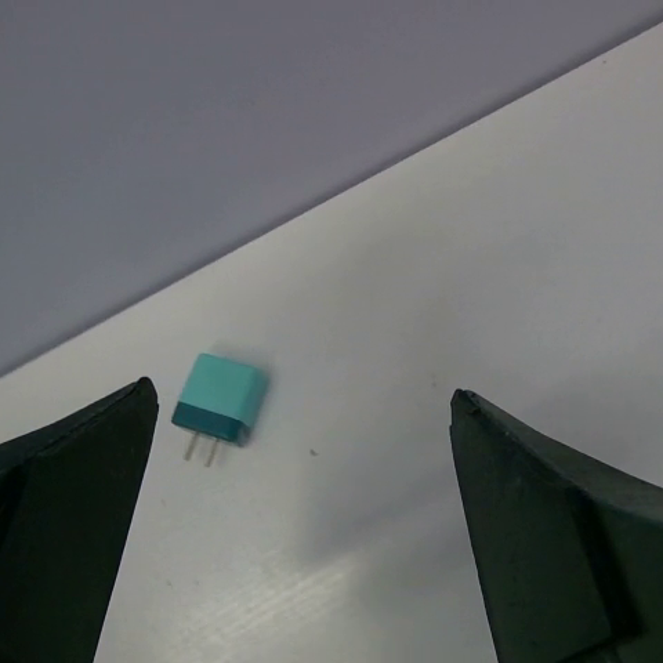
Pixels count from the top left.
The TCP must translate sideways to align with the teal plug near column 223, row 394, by 5.2cm to the left.
